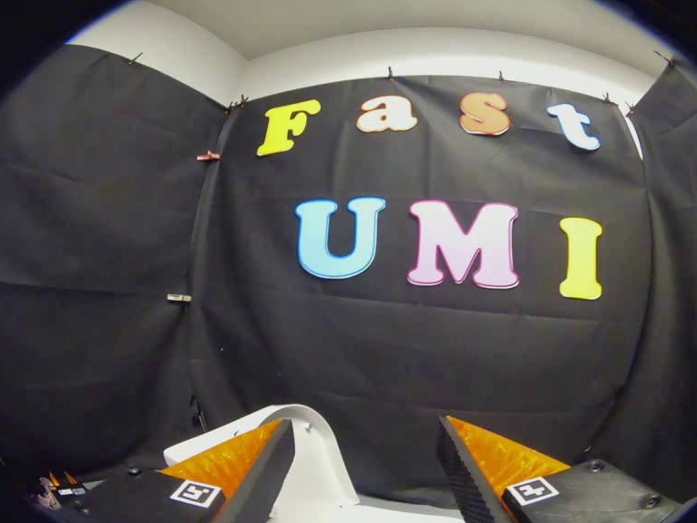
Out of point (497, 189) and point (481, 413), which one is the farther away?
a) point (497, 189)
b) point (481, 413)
a)
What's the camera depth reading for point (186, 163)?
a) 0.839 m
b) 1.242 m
b)
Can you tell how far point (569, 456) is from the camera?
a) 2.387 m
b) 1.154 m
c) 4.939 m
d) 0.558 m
d)
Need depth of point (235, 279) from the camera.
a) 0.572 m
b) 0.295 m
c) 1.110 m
c)
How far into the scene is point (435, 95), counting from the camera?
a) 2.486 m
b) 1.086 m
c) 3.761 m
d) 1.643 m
b)
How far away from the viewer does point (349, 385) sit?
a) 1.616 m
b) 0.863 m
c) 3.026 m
b)
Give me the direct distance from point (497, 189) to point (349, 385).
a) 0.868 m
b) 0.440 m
a)
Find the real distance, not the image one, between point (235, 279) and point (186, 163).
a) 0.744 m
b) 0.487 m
a)
